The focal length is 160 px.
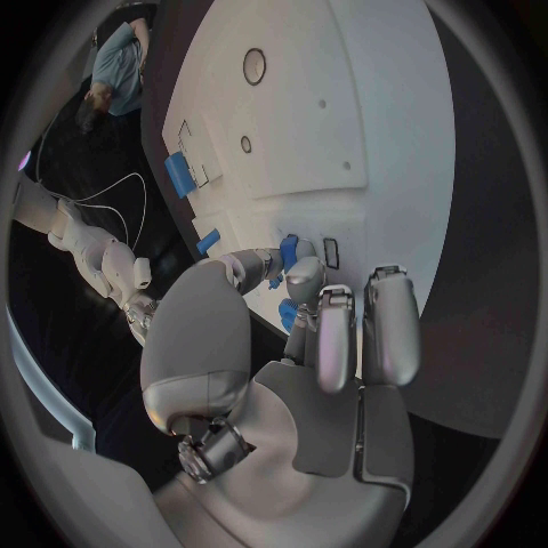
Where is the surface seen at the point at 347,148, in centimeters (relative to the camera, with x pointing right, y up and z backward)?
(4.0, 5.6, -7.0)

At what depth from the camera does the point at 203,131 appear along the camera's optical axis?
0.447 ft

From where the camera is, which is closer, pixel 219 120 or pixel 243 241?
pixel 219 120

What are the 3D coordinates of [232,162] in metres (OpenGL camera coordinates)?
(-0.046, 0.095, -0.146)

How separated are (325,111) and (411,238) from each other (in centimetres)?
7.9

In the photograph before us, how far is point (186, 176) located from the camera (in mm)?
207

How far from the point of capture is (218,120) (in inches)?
4.76

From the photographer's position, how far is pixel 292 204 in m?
0.126

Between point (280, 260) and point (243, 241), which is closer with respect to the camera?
point (280, 260)

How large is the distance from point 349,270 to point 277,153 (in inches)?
3.52

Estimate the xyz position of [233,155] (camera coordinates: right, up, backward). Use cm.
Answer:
(-4.0, 9.1, -12.9)

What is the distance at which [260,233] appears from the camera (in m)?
0.174

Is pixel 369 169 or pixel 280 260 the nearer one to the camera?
pixel 369 169

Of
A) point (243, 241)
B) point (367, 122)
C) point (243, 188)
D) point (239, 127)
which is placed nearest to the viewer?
point (367, 122)

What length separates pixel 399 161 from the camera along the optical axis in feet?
0.193

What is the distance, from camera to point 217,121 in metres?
0.123

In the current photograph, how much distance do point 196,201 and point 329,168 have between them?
0.850 ft

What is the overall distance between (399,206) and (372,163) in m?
0.025

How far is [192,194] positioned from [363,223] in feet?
0.960

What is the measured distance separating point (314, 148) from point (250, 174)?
0.067 metres

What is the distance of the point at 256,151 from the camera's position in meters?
0.111

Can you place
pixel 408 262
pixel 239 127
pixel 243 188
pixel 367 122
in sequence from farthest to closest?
pixel 243 188 > pixel 239 127 > pixel 408 262 > pixel 367 122

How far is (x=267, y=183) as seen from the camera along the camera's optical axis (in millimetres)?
122
